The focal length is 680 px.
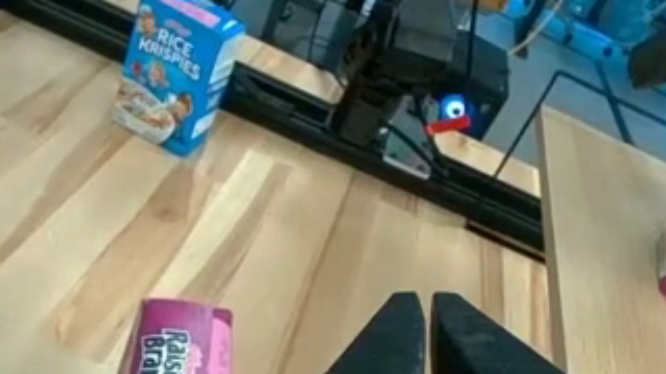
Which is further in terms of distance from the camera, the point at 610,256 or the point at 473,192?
the point at 473,192

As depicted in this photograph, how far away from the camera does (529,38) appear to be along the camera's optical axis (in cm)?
383.6

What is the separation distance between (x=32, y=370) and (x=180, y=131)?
25.0cm

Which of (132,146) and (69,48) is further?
(69,48)

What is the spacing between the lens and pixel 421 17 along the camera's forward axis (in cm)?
59.7

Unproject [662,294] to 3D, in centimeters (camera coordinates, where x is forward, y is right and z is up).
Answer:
(40.2, 20.4, -6.6)

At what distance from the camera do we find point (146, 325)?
27.6 centimetres

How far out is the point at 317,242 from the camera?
56.3 cm

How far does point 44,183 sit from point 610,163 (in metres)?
0.441

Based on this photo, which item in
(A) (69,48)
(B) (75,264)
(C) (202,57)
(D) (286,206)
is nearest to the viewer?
(B) (75,264)

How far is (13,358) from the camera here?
0.379m

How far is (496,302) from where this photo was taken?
1.925ft

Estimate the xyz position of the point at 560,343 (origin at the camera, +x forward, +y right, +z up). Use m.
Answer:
(0.327, 0.114, -0.078)

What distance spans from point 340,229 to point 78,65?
29.4 cm

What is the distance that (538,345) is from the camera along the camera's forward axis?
1.824ft

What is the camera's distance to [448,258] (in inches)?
24.16

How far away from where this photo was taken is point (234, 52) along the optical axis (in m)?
0.559

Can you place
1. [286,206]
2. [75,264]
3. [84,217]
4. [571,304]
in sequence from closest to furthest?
[571,304] < [75,264] < [84,217] < [286,206]

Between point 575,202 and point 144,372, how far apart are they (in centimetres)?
32.0

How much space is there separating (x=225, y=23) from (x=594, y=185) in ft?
1.005

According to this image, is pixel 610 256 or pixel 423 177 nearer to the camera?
pixel 610 256

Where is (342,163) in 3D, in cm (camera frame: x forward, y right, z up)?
(67.9, 1.1, 2.4)

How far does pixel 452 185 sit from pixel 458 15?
17.3cm
